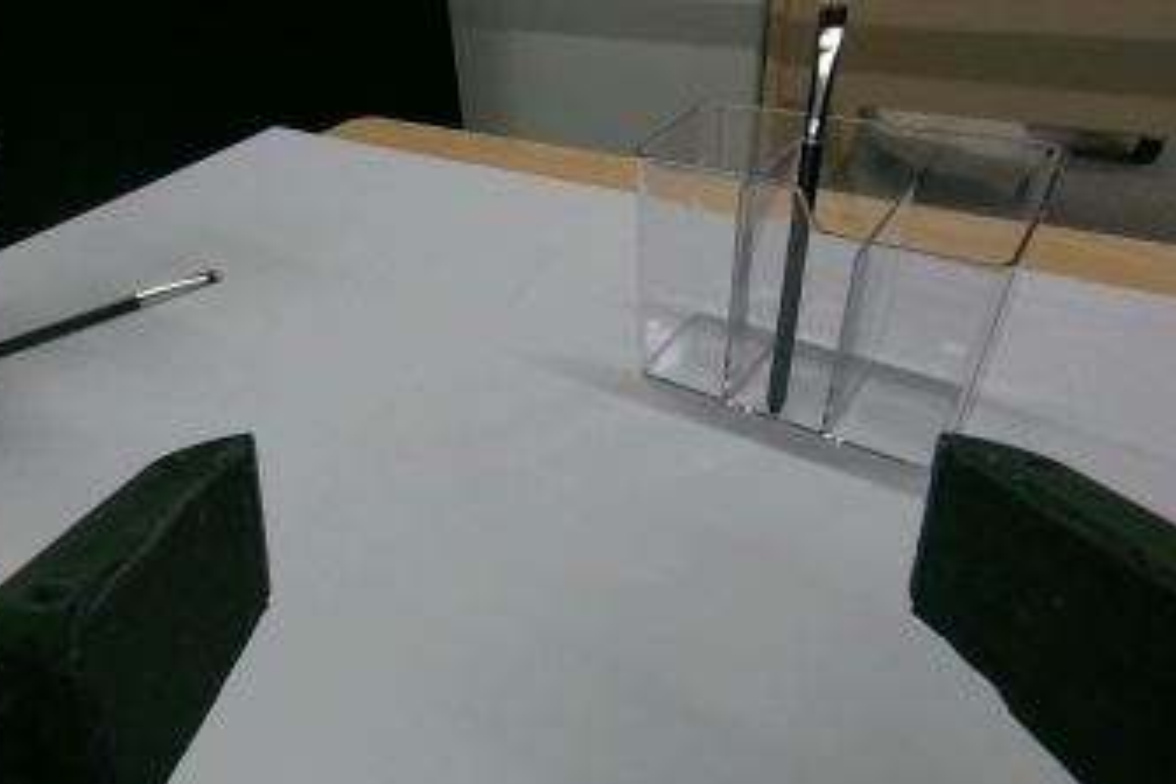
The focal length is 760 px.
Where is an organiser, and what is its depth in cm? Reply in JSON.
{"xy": [925, 323], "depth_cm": 24.4}
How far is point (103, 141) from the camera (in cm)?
129.7
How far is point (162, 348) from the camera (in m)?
0.402
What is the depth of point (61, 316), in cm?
44.1
